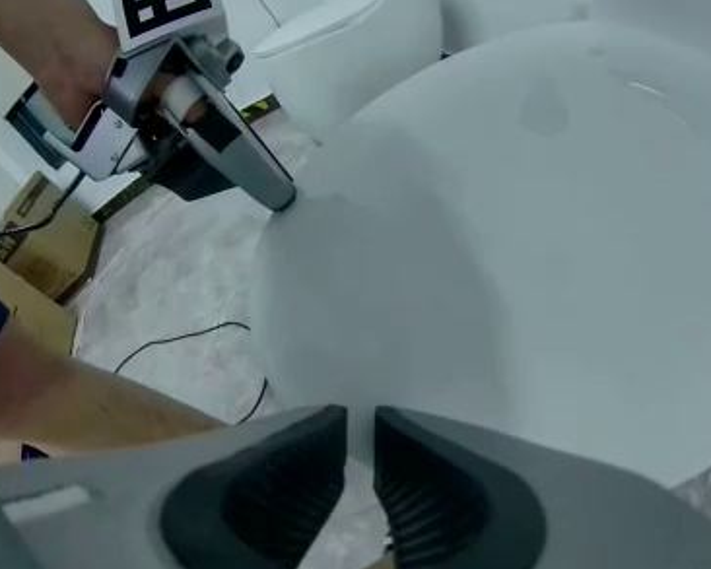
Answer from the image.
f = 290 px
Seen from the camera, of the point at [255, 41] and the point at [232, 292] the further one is the point at [255, 41].
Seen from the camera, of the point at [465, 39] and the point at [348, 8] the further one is the point at [465, 39].
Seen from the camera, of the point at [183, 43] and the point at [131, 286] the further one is the point at [131, 286].
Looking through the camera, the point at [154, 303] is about 971 millimeters away.
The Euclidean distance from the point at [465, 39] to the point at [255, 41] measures 1090 millimeters.
